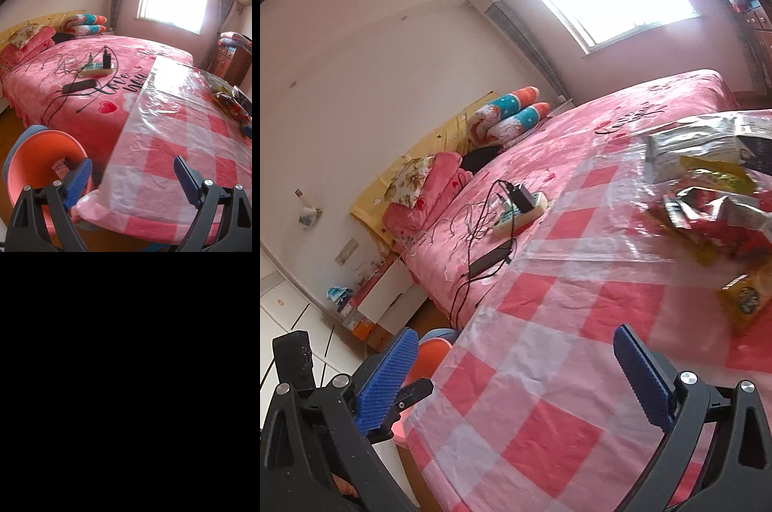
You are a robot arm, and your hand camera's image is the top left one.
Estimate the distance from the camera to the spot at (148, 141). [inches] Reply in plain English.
Estimated at 6.4in.
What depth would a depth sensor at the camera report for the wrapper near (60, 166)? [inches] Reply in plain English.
The wrapper near (60, 166) sits about 11.5in away.
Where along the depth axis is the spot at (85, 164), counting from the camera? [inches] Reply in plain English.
That's 3.8in.
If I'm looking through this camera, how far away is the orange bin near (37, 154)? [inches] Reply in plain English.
9.6in or so.
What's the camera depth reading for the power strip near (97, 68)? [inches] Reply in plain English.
Its depth is about 19.4in.
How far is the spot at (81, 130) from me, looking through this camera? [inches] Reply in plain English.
I'd estimate 12.4in.
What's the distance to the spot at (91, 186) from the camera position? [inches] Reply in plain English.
About 7.0in from the camera.
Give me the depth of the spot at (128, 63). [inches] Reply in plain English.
23.7in or so.
